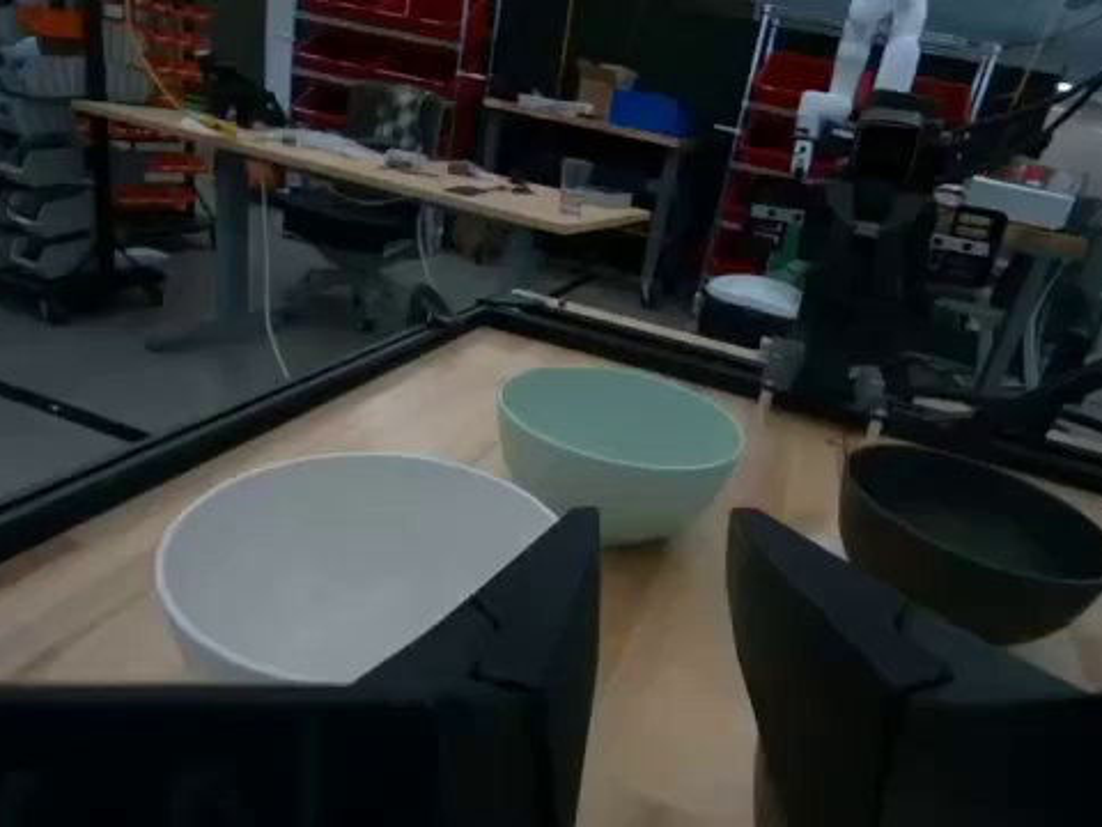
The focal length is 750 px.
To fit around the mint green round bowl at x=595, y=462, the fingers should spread 14 cm.
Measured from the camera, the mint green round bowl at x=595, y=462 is 38 cm away.
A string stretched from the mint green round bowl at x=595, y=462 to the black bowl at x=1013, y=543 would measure 28 cm.
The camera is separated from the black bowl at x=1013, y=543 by 46 cm.
